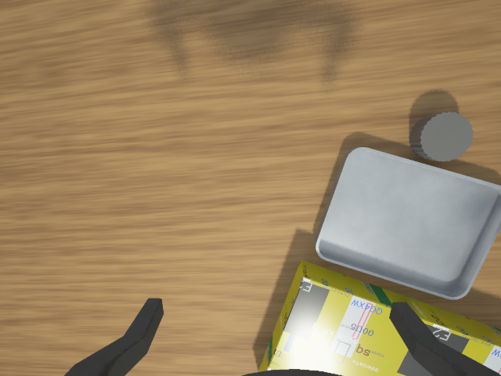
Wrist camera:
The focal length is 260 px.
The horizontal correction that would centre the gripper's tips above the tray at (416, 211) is 11.2 cm.
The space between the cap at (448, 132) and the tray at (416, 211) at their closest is 0.4 cm.
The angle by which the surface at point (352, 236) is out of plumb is 90°.
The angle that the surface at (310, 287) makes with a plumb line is 90°.
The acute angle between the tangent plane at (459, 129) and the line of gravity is 90°.
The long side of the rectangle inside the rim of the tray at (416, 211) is 13.3 cm.
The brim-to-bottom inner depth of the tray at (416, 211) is 1.0 cm.
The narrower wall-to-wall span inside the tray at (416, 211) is 10.1 cm.
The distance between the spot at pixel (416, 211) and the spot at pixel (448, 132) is 7.1 cm.
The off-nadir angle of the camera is 12°.
